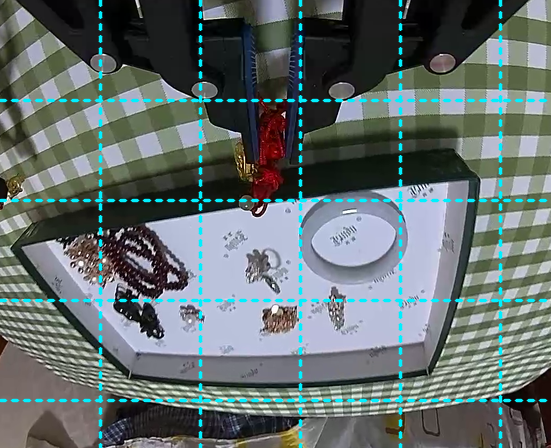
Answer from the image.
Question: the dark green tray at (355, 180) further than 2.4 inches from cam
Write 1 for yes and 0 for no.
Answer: 1

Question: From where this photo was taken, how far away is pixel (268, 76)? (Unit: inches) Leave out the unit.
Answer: 6.0

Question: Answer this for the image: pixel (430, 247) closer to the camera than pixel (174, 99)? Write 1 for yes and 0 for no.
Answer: 0

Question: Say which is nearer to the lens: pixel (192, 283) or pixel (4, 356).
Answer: pixel (192, 283)

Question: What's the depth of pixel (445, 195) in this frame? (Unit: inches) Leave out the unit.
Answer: 7.1

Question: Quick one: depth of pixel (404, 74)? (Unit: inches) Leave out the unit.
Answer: 5.6

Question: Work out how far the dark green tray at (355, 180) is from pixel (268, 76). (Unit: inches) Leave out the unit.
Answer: 2.6

